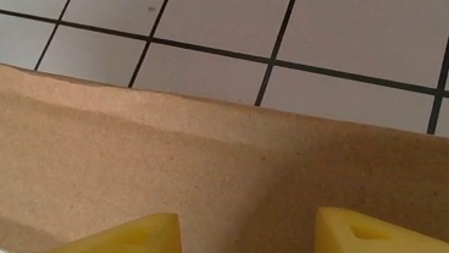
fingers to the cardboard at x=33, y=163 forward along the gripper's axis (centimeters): 3.7
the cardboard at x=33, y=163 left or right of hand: left
